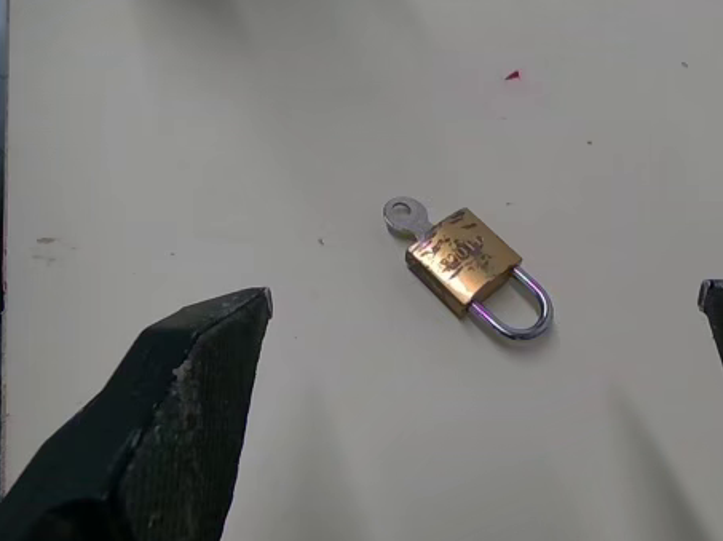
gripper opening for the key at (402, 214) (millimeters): 12
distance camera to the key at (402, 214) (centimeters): 18.5
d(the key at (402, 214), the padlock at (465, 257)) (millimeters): 24
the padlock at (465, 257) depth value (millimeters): 174
